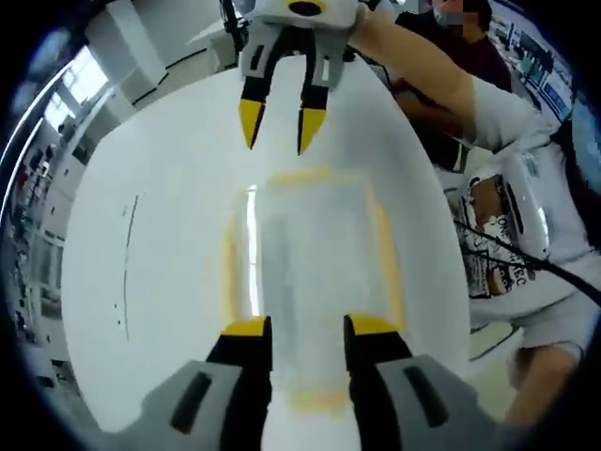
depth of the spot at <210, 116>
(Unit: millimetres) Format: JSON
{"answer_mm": 365}
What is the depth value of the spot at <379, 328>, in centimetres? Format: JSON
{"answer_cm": 8.6}
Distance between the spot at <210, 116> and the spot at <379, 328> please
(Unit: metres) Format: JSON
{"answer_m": 0.481}
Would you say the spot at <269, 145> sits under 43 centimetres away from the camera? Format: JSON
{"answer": true}
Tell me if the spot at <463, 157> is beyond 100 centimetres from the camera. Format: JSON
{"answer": false}
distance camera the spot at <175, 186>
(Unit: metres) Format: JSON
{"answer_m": 0.303}
